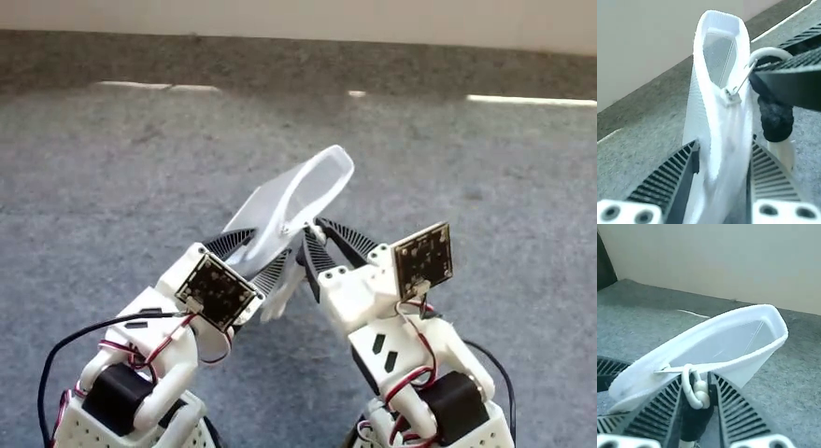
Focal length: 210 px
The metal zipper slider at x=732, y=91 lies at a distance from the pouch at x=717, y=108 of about 0.5 inches.
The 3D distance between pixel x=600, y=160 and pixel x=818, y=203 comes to 12.8 inches.
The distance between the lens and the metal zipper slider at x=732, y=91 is 4.4 inches.
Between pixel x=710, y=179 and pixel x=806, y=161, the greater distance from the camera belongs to pixel x=806, y=161.
